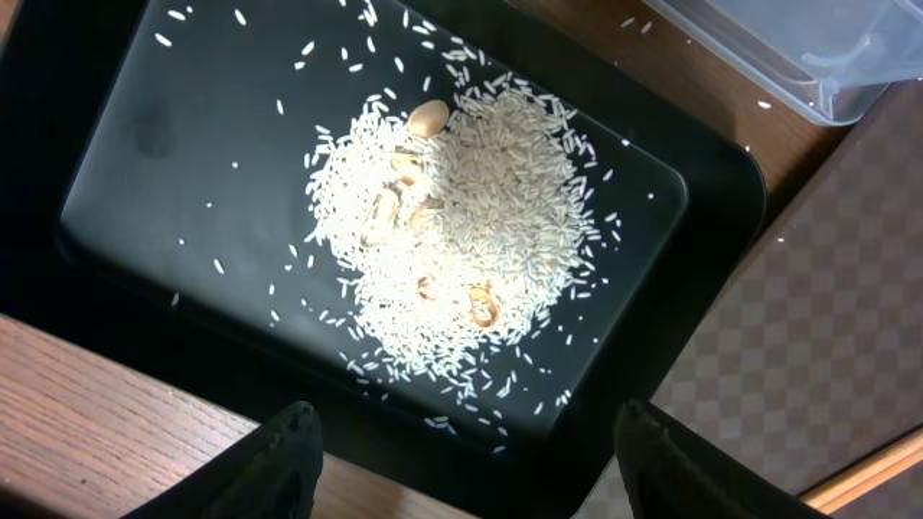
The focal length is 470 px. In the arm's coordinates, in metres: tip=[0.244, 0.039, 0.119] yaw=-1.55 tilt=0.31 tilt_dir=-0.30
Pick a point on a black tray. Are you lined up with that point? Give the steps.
Black tray: at (248, 365)
Where the gripper would land: (435, 287)
Gap right in the picture ~ -0.085 m
Gap up in the picture ~ -0.035 m
Picture right, in the arm's axes = (cos(yaw), sin(yaw)) = (cos(-1.55), sin(-1.55)) = (0.021, -1.000)
Picture up, in the arm's axes = (-sin(yaw), cos(yaw)) = (1.000, 0.021)
Move = gap right * picture right + gap up * picture up = -0.085 * (0.021, -1.000) + (-0.035) * (1.000, 0.021) = (-0.037, 0.084) m
Target = tip + move = (0.244, 0.039) + (-0.037, 0.084) = (0.207, 0.123) m
Distance to move = sqrt((-0.037)**2 + 0.084**2) = 0.092 m
Lined up (within 0.02 m)? 0.092 >= 0.02, so no
